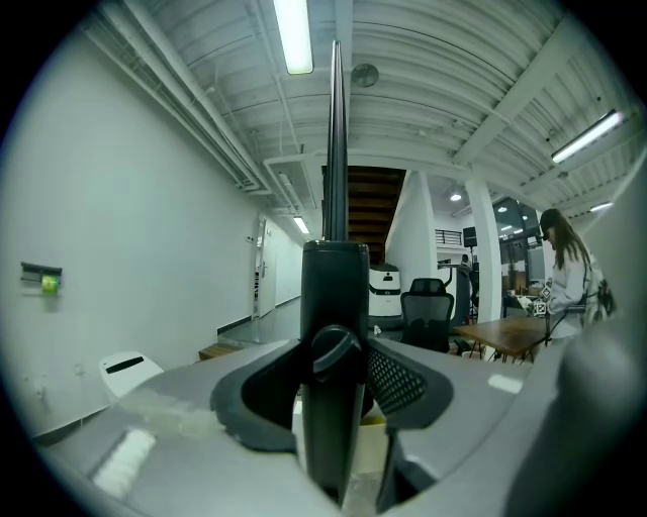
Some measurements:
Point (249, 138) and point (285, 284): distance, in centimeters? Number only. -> 360.6
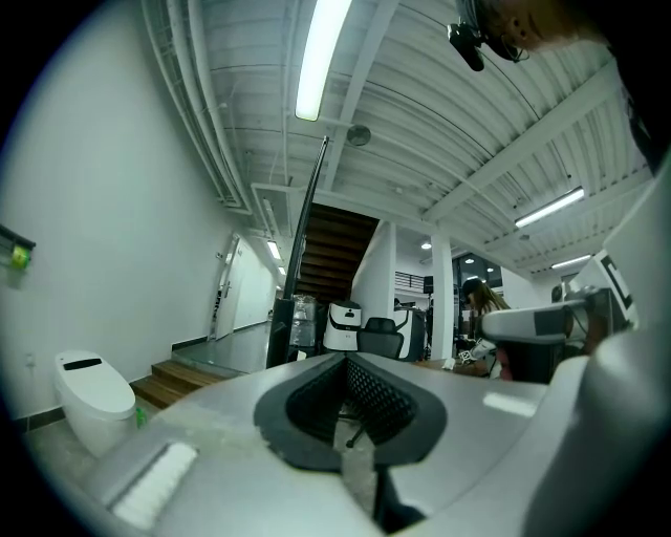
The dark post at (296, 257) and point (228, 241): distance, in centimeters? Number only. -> 306.3
